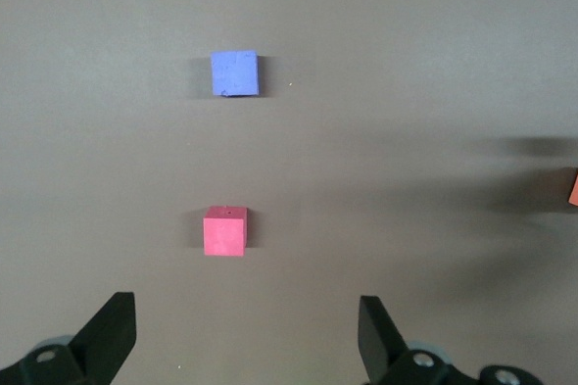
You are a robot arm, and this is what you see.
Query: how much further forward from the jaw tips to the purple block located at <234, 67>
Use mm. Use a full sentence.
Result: Only counting the approach direction, the purple block located at <234, 67> is forward of the fingertip plane by 371 mm.
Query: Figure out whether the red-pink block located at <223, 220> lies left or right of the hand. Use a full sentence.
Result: In this image, the red-pink block located at <223, 220> sits on the gripper's left.
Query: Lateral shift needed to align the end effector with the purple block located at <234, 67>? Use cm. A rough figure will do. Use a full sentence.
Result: The lateral offset of the purple block located at <234, 67> from the gripper fingertips is 4 cm to the left.
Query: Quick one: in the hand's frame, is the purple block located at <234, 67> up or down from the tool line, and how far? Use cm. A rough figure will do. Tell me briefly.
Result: Go 18 cm up.
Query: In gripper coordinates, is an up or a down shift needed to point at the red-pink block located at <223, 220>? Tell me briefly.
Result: Go down.
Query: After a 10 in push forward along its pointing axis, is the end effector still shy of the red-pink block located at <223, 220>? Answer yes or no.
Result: Yes.
